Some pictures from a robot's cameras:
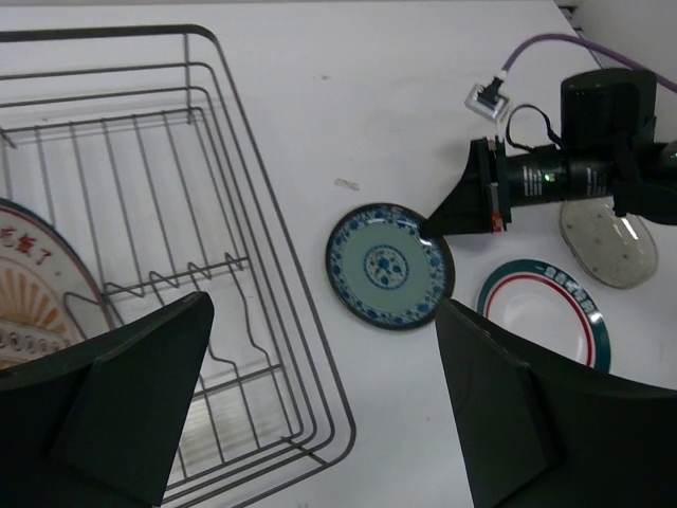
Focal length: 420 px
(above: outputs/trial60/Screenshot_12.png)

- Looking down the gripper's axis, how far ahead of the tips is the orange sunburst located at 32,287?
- 3.5 inches in the pointing direction.
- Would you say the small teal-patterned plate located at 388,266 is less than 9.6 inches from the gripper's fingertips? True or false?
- False.
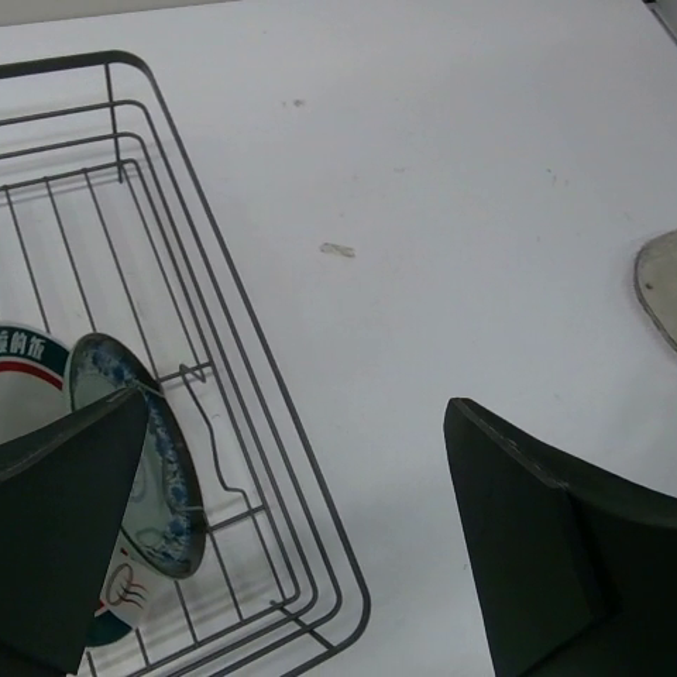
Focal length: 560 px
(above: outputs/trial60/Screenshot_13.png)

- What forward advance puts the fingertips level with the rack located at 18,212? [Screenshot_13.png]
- Estimated 11.0 inches.
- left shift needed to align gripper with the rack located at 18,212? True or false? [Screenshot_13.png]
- True.
